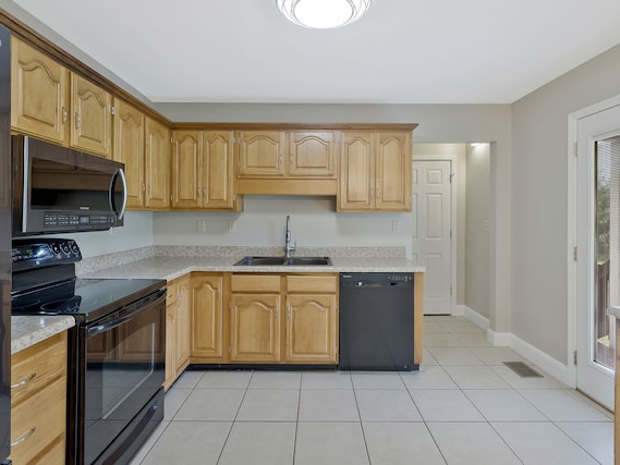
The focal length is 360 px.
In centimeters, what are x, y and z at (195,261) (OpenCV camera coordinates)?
(-102, 26, 317)

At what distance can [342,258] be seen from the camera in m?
3.48

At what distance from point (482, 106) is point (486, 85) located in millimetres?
493

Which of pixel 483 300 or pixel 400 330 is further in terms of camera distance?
pixel 483 300

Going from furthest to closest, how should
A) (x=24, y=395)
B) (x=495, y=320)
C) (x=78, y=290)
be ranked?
(x=495, y=320) > (x=78, y=290) > (x=24, y=395)

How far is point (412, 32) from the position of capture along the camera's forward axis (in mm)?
2216

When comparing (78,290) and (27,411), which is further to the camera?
(78,290)

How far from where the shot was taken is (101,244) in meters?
2.69

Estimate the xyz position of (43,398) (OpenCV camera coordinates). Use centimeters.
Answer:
(-99, 61, 132)

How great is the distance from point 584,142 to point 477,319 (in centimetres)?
240

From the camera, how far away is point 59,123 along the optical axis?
6.09 ft

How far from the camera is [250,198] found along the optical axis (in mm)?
3573

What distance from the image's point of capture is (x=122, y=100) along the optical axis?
247cm

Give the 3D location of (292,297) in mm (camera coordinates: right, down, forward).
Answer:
(-143, 533, 2923)

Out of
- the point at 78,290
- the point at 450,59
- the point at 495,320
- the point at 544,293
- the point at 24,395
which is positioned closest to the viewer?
the point at 24,395

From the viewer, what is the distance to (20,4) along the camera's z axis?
199cm

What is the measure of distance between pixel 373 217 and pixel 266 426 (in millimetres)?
2111

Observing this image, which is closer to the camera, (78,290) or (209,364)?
(78,290)

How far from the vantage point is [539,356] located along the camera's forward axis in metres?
3.09

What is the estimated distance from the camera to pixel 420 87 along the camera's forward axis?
3.12 m

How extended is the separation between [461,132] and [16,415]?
376 cm

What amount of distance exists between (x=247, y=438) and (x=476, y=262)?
11.1 ft

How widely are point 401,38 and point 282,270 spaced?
185 centimetres
